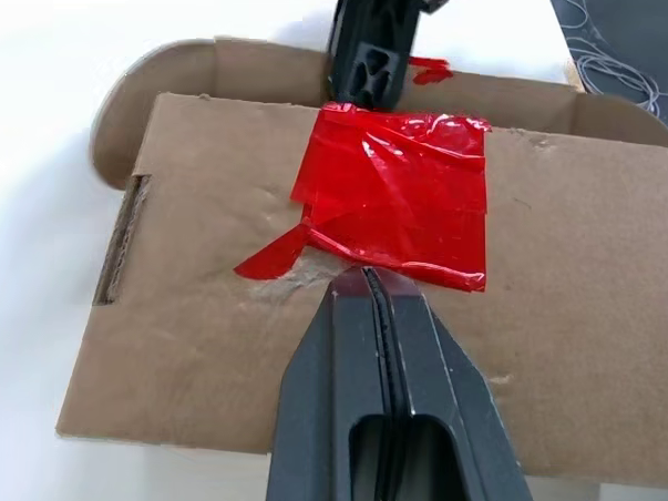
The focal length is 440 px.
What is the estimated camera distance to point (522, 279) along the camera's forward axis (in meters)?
0.109

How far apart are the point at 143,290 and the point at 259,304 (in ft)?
0.093

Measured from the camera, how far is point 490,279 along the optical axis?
0.359 ft

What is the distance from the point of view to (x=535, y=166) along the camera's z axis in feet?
0.416

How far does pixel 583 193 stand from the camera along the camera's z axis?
0.401 feet

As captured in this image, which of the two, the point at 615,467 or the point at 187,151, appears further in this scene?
the point at 187,151

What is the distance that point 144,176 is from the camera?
12.1cm

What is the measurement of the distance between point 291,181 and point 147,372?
0.061 metres

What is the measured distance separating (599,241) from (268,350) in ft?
0.301

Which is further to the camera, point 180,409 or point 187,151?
point 187,151

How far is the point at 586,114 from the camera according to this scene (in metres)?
0.180

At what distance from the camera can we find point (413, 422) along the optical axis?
59 millimetres

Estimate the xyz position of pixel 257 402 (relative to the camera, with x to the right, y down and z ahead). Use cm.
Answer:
(-1.6, 3.2, 9.2)

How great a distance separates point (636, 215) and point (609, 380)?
0.050 meters

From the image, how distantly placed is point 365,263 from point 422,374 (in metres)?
0.050

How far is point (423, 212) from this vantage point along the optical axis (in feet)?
0.388

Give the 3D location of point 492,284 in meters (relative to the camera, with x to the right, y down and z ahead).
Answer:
(0.040, 0.008, 0.109)

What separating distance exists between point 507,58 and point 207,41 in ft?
0.469

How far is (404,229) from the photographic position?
0.115 metres

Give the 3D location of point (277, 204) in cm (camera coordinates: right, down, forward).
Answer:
(-1.5, -1.3, 11.9)
